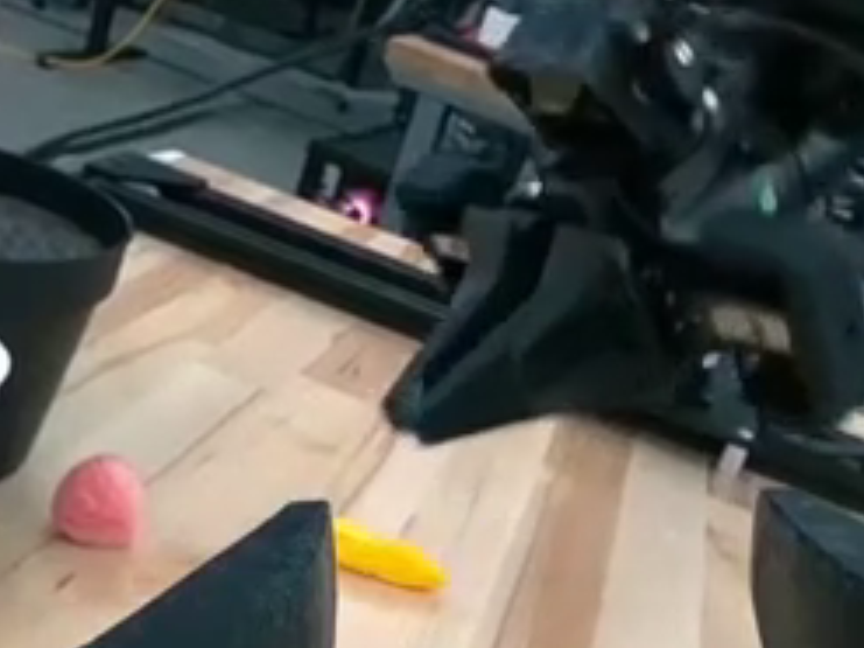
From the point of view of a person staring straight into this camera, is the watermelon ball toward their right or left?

Right

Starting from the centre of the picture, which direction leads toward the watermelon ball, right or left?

Left

